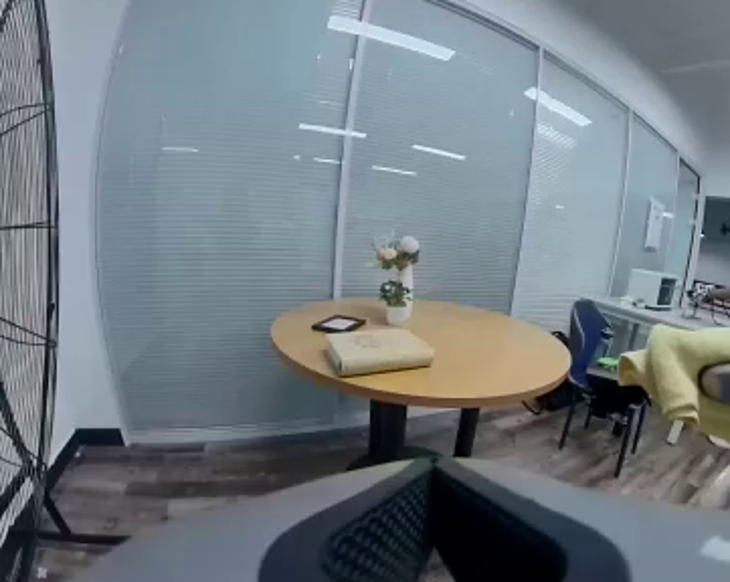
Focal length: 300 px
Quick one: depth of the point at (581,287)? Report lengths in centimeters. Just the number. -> 190.0
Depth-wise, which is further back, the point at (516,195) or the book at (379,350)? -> point at (516,195)
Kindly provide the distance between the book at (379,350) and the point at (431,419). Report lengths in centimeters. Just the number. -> 113.0
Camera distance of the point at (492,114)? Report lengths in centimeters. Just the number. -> 149.8
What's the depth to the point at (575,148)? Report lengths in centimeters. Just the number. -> 168.4
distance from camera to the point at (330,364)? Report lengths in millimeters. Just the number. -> 674
